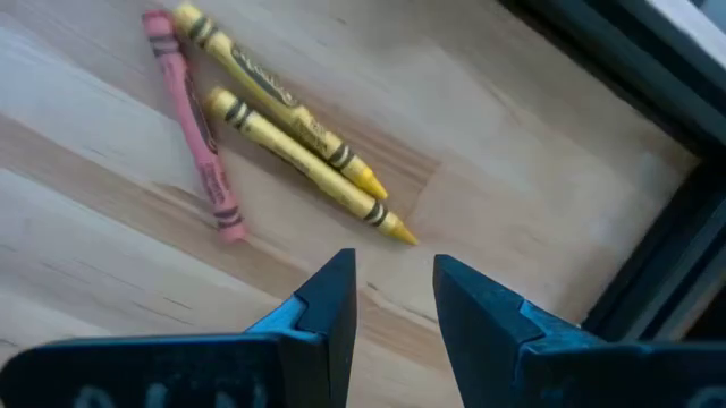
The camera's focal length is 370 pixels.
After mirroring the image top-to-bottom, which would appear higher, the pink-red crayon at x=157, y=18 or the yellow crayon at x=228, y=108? the yellow crayon
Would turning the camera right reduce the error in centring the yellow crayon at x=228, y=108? no
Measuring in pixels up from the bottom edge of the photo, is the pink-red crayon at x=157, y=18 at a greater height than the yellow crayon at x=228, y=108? yes
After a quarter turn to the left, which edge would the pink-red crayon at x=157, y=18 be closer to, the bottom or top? bottom
